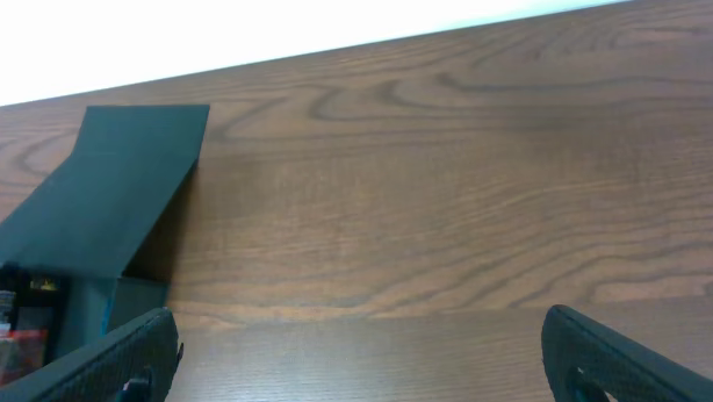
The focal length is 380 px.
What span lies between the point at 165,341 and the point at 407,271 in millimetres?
336

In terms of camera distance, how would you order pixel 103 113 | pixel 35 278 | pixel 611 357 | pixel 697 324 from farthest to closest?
pixel 103 113 → pixel 35 278 → pixel 697 324 → pixel 611 357

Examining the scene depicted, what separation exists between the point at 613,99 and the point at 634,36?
0.295ft

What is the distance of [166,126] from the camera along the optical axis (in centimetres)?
51.7

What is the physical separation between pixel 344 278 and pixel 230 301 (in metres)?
0.135

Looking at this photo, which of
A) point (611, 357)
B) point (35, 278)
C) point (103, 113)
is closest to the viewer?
point (611, 357)

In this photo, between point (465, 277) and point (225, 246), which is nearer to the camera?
point (465, 277)

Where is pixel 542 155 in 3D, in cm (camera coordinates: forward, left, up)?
(42.2, -20.9, 5.1)

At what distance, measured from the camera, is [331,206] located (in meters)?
0.446

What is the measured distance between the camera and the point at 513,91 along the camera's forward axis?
45.0 centimetres

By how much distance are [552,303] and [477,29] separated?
34.4 cm

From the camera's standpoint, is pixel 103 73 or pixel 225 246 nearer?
pixel 225 246

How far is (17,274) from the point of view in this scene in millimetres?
402

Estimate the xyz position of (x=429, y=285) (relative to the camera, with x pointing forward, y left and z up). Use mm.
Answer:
(403, -77, -90)

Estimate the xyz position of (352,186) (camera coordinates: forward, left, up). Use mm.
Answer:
(449, 5, 17)

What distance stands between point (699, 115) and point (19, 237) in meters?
0.778

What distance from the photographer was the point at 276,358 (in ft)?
1.332

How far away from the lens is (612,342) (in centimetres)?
7.3

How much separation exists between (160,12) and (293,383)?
1.538ft

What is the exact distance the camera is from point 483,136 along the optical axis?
44.0 centimetres

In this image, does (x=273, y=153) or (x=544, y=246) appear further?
(x=273, y=153)

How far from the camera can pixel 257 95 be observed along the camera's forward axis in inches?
20.02

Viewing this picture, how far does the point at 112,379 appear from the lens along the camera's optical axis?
0.074 metres
